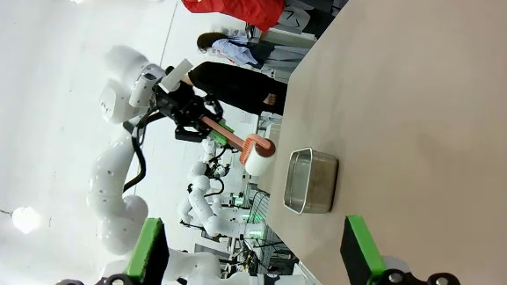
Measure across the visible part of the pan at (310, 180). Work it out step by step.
Real size ≈ 11.4 cm
Opposite edges: (306, 213), (316, 150)
Size in pixels = √((316 − 306)² + (213 − 150)²) = 64 px
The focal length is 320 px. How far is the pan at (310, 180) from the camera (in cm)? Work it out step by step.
Distance from the camera = focal length × real size ÷ size in pixels = 320 × 11.4 ÷ 64 = 57.0 cm
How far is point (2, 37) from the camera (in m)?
3.455
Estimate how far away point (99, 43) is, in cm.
421.3
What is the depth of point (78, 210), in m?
3.974
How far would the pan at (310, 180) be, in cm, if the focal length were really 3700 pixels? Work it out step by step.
Distance from the camera = focal length × real size ÷ size in pixels = 3700 × 11.4 ÷ 64 = 659.1 cm
